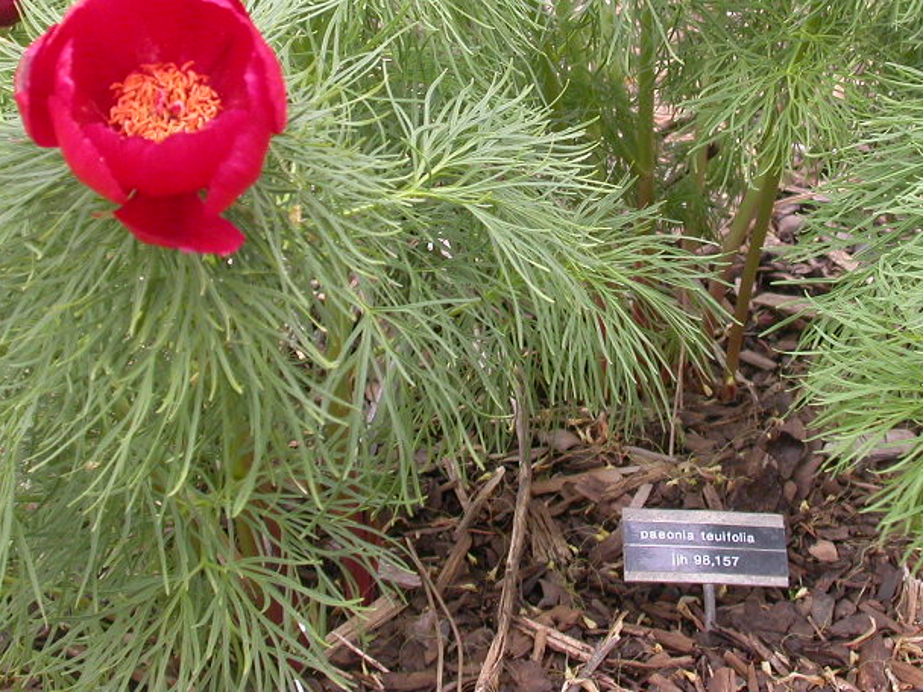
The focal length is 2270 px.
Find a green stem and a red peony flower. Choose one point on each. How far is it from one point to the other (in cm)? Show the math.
Green stem: pixel (750, 269), depth ~ 113.5 cm
Red peony flower: pixel (158, 88), depth ~ 79.8 cm
Offset across the image ~ 25.2 cm
Depth offset = 113.5 - 79.8 = 33.7 cm
Total distance = sqrt(offset across the image**2 + depth offset**2) = sqrt(25.2**2 + 33.7**2) = 42.1 cm
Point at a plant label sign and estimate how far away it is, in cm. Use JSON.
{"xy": [705, 548], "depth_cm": 104.7}
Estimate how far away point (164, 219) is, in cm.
78.6
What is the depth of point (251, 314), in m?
0.82
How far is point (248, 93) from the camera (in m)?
0.78
